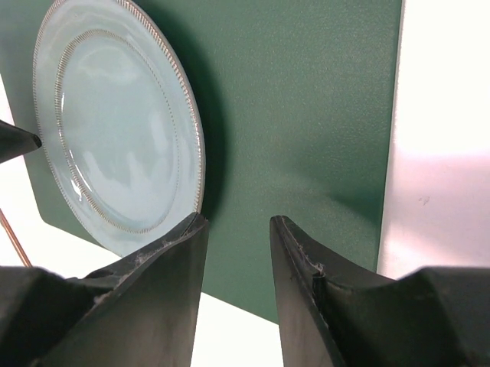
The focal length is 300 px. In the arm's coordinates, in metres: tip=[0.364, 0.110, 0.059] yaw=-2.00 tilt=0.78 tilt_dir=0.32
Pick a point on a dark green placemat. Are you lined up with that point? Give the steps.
Dark green placemat: at (292, 76)
Spot straight below the gripper: (281, 190)
Offset right in the picture: about 0.004 m
Offset up in the picture: about 0.067 m
Picture right, in the arm's axes = (cos(yaw), sin(yaw)) = (cos(-2.00), sin(-2.00)) = (-0.416, -0.909)
Picture up, in the arm's axes = (-sin(yaw), cos(yaw)) = (0.909, -0.416)
Move = offset right * picture right + offset up * picture up = 0.004 * (-0.416, -0.909) + 0.067 * (0.909, -0.416) = (0.059, -0.032) m
Goal = tip + move = (0.364, 0.110) + (0.059, -0.032) = (0.423, 0.078) m
Length of the move = sqrt(0.059^2 + (-0.032)^2) = 0.067 m
Lined up (within 0.02 m)? 0.067 >= 0.02, so no
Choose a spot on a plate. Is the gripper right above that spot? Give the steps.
Plate: at (118, 115)
Spot straight below the gripper: (281, 190)
Offset right in the picture: about -0.148 m
Offset up in the picture: about 0.038 m
Picture right, in the arm's axes = (cos(yaw), sin(yaw)) = (cos(-2.00), sin(-2.00)) = (-0.416, -0.909)
Picture up, in the arm's axes = (-sin(yaw), cos(yaw)) = (0.909, -0.416)
Move = offset right * picture right + offset up * picture up = -0.148 * (-0.416, -0.909) + 0.038 * (0.909, -0.416) = (0.096, 0.119) m
Goal = tip + move = (0.364, 0.110) + (0.096, 0.119) = (0.460, 0.229) m
Length of the move = sqrt(0.096^2 + 0.119^2) = 0.153 m
Lined up (within 0.02 m)? 0.153 >= 0.02, so no
